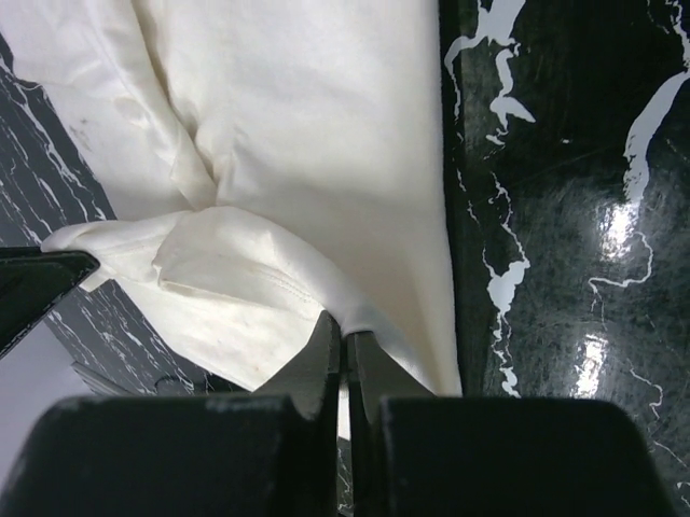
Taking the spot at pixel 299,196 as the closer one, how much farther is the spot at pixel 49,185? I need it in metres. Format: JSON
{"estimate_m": 0.162}
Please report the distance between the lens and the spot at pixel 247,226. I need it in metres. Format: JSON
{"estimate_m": 0.177}
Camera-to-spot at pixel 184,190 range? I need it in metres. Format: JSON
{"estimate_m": 0.209}
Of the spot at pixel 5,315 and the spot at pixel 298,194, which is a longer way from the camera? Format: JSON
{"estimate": "spot at pixel 5,315"}
